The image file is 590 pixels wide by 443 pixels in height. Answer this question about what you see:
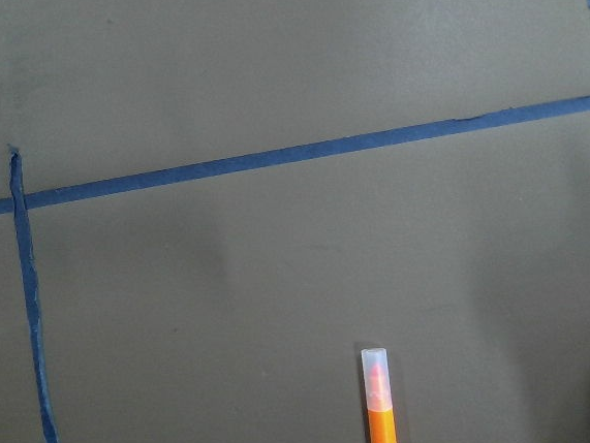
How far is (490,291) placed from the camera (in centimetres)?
30.9

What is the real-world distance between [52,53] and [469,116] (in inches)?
11.10

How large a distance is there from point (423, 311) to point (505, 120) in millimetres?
137

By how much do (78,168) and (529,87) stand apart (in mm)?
304

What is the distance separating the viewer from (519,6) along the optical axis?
32.4 centimetres

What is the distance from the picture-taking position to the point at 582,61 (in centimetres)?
32.1

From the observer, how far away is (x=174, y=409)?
0.305 meters

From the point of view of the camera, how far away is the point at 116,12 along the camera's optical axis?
0.326m

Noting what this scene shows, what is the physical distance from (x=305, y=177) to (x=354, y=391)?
14.2 cm

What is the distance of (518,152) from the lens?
1.038 feet

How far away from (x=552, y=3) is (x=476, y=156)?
117 millimetres

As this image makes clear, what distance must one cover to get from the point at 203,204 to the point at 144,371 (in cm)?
11.3

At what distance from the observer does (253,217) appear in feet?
1.031

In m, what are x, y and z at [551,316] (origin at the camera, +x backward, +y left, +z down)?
(-0.308, -0.165, 0.061)

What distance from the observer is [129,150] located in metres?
0.318

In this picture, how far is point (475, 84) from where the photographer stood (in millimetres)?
320

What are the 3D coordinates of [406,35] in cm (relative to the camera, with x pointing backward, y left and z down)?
(-32.3, -7.5, -12.4)

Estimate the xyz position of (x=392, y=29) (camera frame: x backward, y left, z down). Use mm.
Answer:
(-324, -65, -129)
